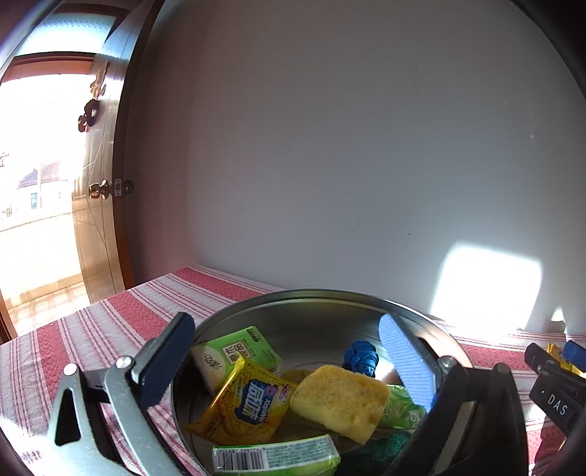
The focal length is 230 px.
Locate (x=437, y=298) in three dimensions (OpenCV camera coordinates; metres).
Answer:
(0.253, 0.081, 0.309)

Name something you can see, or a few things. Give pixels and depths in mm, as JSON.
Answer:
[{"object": "yellow sponge", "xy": [341, 399], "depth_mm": 129}, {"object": "round metal tin", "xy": [322, 298], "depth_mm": 277}, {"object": "wooden door", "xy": [99, 183], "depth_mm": 518}, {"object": "yellow packet", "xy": [245, 403], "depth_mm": 127}]

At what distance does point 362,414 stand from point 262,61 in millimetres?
569

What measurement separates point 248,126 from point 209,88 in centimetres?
18.6

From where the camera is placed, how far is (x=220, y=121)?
1.407 ft

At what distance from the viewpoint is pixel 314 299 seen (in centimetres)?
27.7

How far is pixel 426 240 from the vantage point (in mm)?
301

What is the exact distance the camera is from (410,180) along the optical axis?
29.4 cm

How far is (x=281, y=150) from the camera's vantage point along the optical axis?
1.252 feet

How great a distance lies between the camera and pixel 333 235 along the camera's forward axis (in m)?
0.375

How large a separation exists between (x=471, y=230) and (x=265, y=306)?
1.071 ft

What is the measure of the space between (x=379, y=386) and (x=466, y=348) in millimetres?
215

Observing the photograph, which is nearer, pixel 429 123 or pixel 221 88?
pixel 429 123

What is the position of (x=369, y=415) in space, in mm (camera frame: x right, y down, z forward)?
(55, 110, 112)

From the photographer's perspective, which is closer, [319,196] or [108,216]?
[319,196]

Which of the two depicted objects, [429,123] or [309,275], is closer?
[429,123]

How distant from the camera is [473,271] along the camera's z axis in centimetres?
26.9

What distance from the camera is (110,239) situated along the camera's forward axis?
0.552 meters
